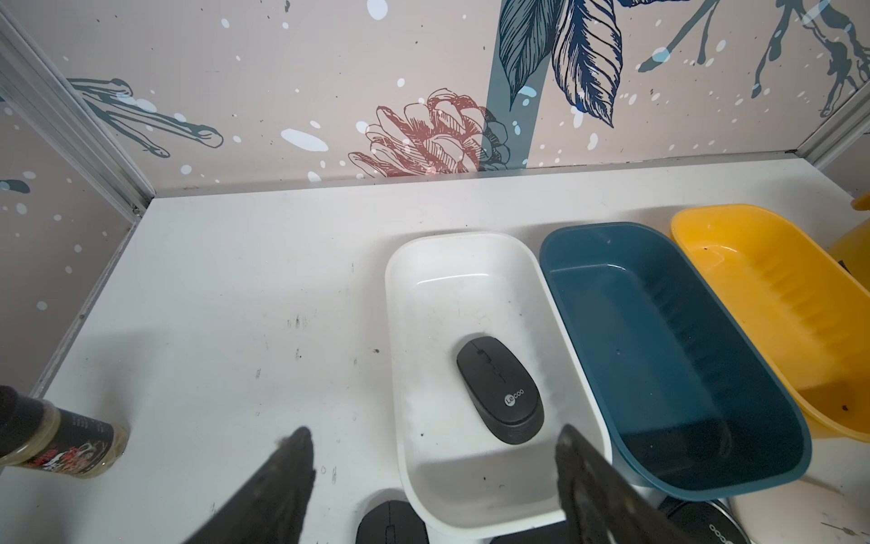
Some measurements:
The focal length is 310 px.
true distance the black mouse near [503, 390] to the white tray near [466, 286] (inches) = 5.1
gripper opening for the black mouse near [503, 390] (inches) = 2.3
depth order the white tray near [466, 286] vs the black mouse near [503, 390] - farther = white tray
